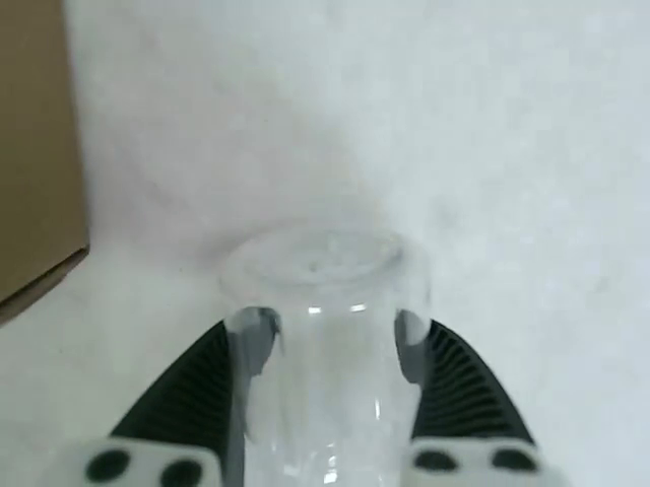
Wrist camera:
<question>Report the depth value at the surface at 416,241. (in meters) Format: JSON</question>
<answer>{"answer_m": 0.135}</answer>
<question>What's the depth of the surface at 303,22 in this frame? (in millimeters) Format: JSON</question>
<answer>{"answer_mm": 115}</answer>
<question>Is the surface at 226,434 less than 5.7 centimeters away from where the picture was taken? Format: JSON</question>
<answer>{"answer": false}</answer>
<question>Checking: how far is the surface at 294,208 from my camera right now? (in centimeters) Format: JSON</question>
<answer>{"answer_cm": 13.2}</answer>
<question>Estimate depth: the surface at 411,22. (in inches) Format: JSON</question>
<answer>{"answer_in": 4.5}</answer>
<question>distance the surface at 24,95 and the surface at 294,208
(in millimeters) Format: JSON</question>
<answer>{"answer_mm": 68}</answer>
